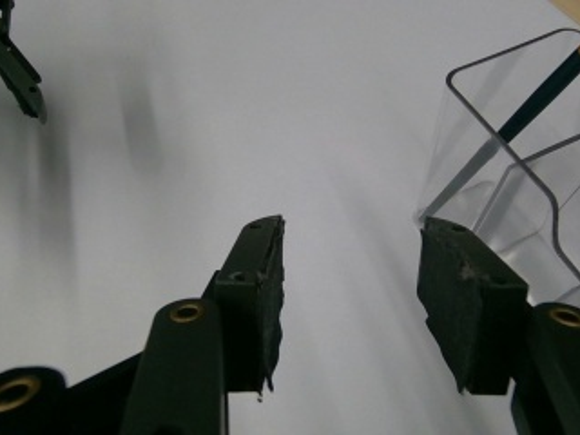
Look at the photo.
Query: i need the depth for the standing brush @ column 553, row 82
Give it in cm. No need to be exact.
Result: about 15 centimetres
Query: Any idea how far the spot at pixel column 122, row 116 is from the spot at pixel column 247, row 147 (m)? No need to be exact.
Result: about 0.11 metres
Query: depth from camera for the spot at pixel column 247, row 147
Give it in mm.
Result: about 275 millimetres
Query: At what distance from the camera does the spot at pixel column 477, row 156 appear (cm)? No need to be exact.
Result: about 14 centimetres
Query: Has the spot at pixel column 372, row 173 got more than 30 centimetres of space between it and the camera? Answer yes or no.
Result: no
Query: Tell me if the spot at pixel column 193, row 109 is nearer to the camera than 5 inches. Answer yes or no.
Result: no
